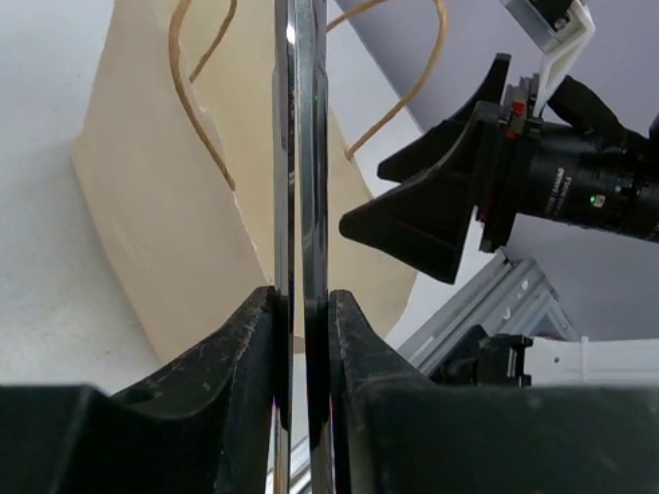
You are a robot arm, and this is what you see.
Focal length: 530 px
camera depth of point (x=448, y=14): 79.1 centimeters
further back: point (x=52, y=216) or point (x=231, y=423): point (x=52, y=216)
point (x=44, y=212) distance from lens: 52.6 centimeters
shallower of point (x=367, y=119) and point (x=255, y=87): point (x=255, y=87)
